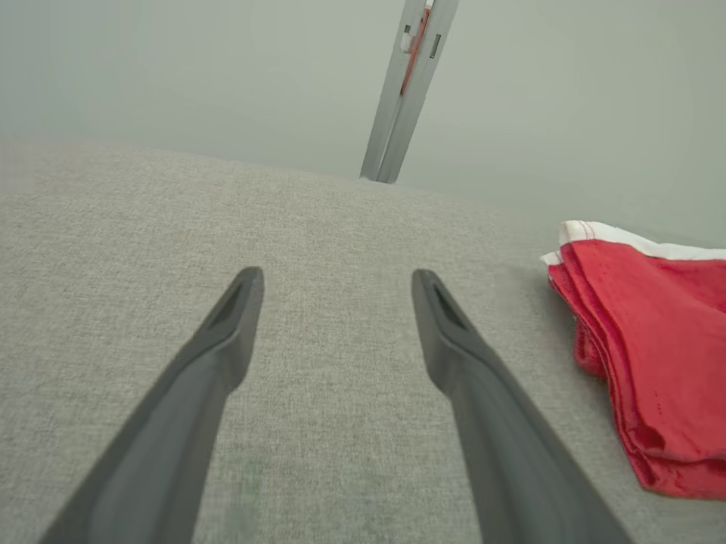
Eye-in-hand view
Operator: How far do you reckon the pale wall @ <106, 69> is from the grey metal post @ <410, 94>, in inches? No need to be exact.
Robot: 20 in
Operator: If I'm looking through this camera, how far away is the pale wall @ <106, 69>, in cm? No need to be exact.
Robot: 53 cm
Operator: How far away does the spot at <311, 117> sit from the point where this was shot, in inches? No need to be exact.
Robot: 25 in
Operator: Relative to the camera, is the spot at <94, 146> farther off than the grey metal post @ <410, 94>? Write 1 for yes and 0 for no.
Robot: 0
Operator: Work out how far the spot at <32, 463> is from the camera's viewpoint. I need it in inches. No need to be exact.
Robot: 5 in
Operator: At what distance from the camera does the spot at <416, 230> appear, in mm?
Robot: 319 mm
